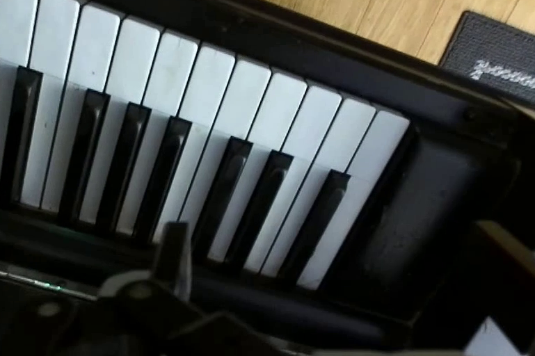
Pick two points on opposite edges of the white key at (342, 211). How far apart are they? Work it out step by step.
Real span ≈ 14.1 cm
Edge pixels: (303, 287), (394, 115)
Span in the image = √((394 − 303)² + (287 − 115)²) = 195 px
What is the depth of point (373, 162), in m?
0.34
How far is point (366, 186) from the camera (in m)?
0.34
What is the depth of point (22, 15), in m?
0.30
